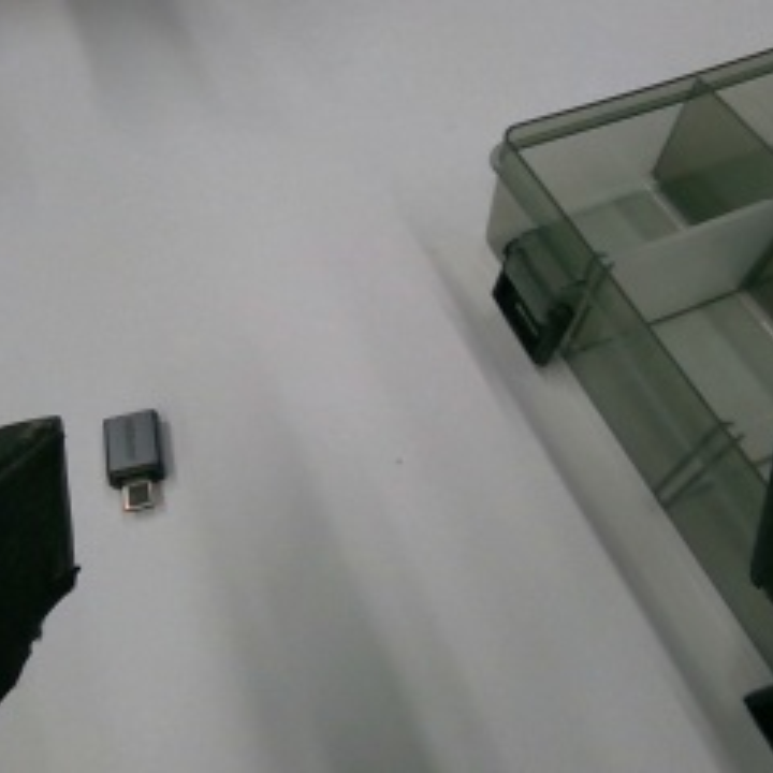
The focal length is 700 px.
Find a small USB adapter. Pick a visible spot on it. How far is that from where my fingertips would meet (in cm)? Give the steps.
Where the fingertips would meet: at (395, 427), depth ≈ 11.2 cm
Small USB adapter: at (133, 462), depth ≈ 18.0 cm
Forward = object depth − fingertip depth = 18.0 − 11.2 = 6.8 cm
Right of the fingertips ≈ -6.2 cm
Down from the fingertips ≈ 1.3 cm
Straight-line distance = √(forward² + right² + down²) = √(6.8² + (-6.2)² + 1.3²) = 9.3 cm
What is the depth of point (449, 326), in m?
0.208
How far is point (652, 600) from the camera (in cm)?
16.7
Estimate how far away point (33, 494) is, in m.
0.078
